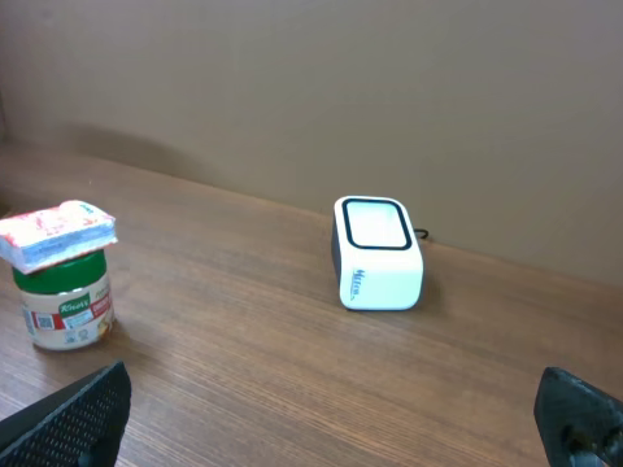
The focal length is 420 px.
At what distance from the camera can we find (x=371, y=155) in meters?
0.62

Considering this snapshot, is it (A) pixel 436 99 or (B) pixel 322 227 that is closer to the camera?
(A) pixel 436 99

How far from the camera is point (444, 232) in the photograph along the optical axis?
61.9 cm

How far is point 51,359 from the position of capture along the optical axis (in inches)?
14.05

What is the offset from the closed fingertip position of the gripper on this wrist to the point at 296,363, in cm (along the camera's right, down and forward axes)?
(-1.7, 8.0, 27.8)

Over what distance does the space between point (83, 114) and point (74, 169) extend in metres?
0.13

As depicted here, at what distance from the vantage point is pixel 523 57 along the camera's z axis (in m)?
0.49

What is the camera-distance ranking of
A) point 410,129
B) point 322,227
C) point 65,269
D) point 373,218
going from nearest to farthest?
point 65,269
point 373,218
point 410,129
point 322,227

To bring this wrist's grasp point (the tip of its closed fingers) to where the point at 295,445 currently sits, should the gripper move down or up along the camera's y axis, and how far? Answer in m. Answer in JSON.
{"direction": "down", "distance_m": 0.116}

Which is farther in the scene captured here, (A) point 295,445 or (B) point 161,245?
(B) point 161,245

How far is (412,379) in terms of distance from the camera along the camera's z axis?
365mm

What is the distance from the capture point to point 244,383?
348mm

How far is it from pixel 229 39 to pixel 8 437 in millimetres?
678

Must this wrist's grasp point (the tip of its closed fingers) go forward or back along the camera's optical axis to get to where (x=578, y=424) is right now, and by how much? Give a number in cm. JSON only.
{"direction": "back", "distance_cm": 1.8}

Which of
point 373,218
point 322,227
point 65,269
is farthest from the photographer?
point 322,227

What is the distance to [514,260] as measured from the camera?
0.59 metres

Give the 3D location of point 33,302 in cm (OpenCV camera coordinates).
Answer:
(-21.9, 5.5, 34.1)

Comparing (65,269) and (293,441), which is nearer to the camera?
(293,441)

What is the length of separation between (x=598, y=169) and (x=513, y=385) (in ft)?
1.02

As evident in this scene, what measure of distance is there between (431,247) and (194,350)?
1.219 ft

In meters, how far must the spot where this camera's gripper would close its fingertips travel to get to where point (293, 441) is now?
0.24

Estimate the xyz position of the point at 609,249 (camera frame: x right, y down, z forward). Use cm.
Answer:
(39.3, 2.2, 53.0)

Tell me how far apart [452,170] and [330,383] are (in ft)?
1.18

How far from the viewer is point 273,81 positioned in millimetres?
645

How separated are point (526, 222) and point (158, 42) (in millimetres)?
643

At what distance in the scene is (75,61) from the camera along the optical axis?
31.55 inches

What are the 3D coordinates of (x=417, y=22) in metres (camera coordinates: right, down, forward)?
(0.136, -0.271, 0.530)
